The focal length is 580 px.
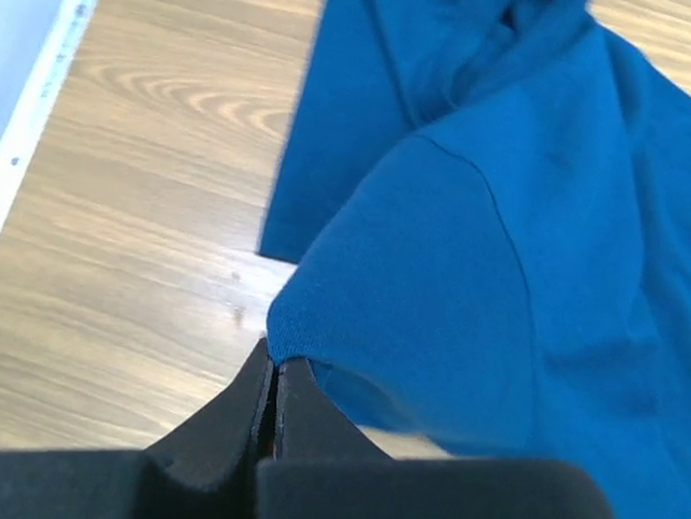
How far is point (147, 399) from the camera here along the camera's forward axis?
0.351 meters

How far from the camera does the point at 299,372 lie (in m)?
0.116

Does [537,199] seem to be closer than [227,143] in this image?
Yes

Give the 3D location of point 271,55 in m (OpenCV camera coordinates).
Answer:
(-0.051, -0.139, 0.393)

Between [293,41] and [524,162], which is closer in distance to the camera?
[524,162]

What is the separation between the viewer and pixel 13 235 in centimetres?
36.6

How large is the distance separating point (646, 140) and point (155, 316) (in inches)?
12.88

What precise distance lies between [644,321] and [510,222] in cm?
10.3

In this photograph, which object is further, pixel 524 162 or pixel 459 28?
pixel 459 28

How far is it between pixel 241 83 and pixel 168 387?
20.7 centimetres

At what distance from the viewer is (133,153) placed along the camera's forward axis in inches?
14.88

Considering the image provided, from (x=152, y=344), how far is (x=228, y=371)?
52 mm

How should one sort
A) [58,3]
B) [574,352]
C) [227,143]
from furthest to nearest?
[58,3]
[227,143]
[574,352]

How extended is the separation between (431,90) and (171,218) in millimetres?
189

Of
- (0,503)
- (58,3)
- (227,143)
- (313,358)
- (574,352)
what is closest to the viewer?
(0,503)

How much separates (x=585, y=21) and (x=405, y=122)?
0.424 feet

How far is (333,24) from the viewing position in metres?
0.396

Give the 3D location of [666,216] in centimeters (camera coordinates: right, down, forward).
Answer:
(19.5, -2.6, 36.4)

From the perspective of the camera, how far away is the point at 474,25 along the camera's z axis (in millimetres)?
385

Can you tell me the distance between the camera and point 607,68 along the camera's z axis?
1.212 ft

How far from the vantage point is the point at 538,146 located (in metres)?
0.347

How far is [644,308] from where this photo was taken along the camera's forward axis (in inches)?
13.77

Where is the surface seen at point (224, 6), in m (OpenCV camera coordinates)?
(-0.084, -0.175, 0.398)
